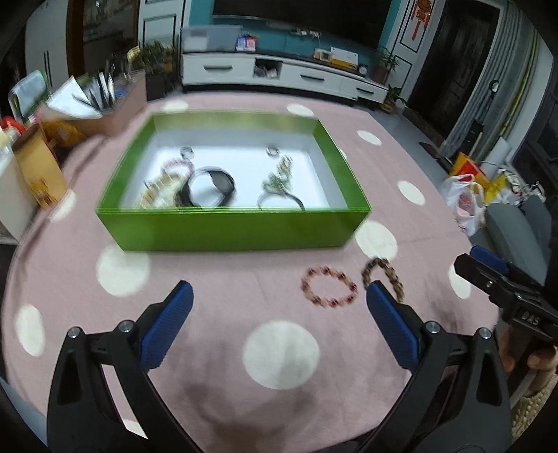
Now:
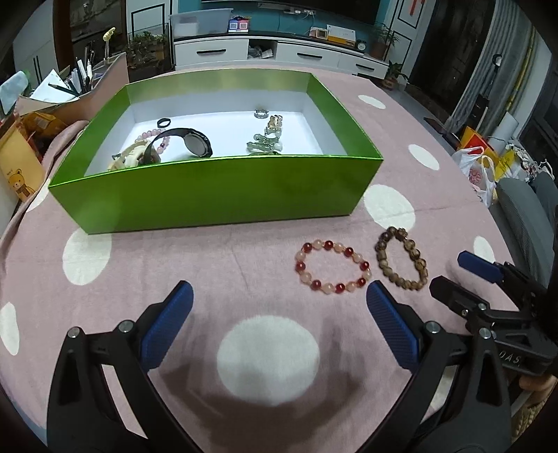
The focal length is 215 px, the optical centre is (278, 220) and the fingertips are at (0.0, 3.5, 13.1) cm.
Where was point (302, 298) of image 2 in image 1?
[306, 309]
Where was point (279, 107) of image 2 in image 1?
[288, 146]
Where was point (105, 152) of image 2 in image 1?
[138, 179]
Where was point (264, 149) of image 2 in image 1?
[278, 188]
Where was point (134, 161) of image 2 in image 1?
[173, 195]
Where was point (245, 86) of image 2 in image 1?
[259, 126]
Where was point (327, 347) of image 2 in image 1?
[325, 347]
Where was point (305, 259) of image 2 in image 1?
[308, 280]
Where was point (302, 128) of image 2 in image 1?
[308, 168]
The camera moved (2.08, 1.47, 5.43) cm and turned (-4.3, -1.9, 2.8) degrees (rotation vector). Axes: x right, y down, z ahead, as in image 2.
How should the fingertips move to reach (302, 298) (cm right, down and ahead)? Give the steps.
Same point in image 1: (306, 309)
Lens distortion: too large to triangulate
Depth by eye ≈ 15.3 cm
Right of the camera ≈ 1.7 cm
Down from the camera ≈ 5.8 cm
Offset = (right, down, depth) - fingertips = (1.7, 5.8, 15.3) - (0.0, 3.5, 13.1) = (1.7, 2.3, 2.2) cm
Would closing now pinch that exact spot? no
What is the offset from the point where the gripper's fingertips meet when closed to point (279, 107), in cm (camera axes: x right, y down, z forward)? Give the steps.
Same point in image 1: (288, 146)
Lens distortion: too large to triangulate
Depth by eye ≈ 29.2 cm
Right of the camera ≈ 0.0 cm
Down from the camera ≈ -17.2 cm
Offset = (right, down, depth) - fingertips = (0.0, -17.2, 29.2) - (0.0, 3.5, 13.1) = (0.0, -20.7, 16.1) cm
Would closing now pinch that exact spot? no
